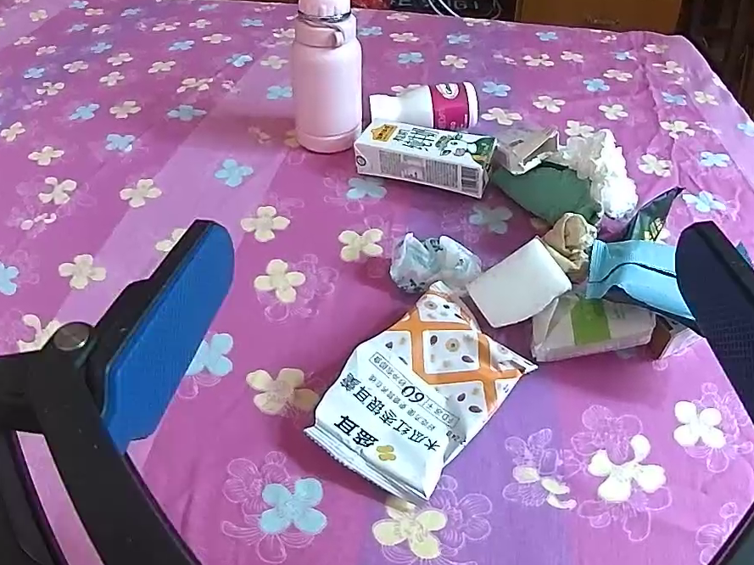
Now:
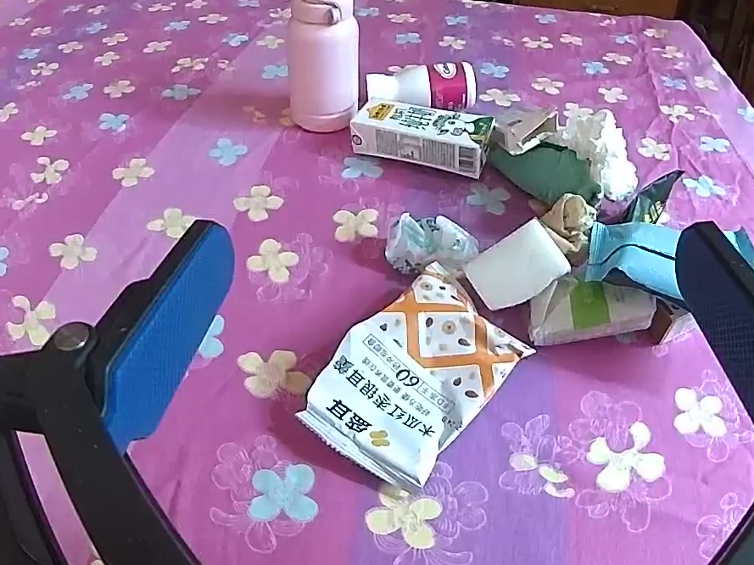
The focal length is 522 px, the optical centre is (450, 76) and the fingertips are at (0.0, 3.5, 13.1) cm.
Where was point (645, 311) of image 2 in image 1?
[644, 327]
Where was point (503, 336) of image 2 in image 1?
[506, 353]
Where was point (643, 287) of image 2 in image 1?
[642, 303]
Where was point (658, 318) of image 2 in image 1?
[657, 333]
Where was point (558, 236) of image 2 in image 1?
[559, 254]
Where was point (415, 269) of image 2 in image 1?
[419, 288]
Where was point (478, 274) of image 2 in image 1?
[481, 292]
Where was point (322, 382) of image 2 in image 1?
[330, 399]
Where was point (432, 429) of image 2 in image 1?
[437, 444]
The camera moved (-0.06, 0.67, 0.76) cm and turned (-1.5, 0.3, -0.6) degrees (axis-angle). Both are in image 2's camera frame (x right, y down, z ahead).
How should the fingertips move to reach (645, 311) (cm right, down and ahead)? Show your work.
In image 1: (644, 327)
Lens distortion: too large to triangulate
Estimated depth: about 28.1 cm
Right of the camera: about 11.9 cm
Down from the camera: about 14.4 cm
From the fingertips = (right, down, depth) - fingertips = (11.9, 14.4, 28.1) - (0.0, 3.5, 13.1) = (11.9, 10.9, 15.0) cm
If I closed now, would that point be between the fingertips? no
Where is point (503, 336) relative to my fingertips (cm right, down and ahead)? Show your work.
In image 1: (506, 353)
Lens distortion: too large to triangulate
Estimated depth: about 28.0 cm
Right of the camera: about 3.1 cm
Down from the camera: about 15.4 cm
From the fingertips = (right, down, depth) - fingertips = (3.1, 15.4, 28.0) - (0.0, 3.5, 13.1) = (3.1, 11.9, 14.9) cm
If I closed now, would that point be between the fingertips? no
